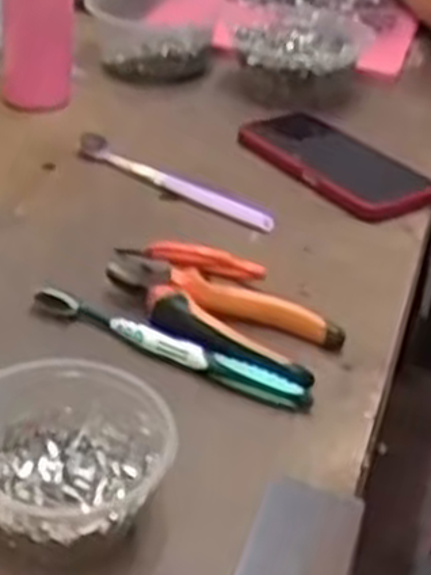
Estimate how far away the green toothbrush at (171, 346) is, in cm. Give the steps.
Opposite edges: (35, 292), (311, 405)
Real span across the line of sight ≈ 17.9 cm
Span in the image = √((311 − 35)² + (405 − 292)²) = 298 px
Focal length ≈ 1090 px
Depth = focal length × real span / span in the image = 1090 × 17.9 / 298 = 65.5 cm
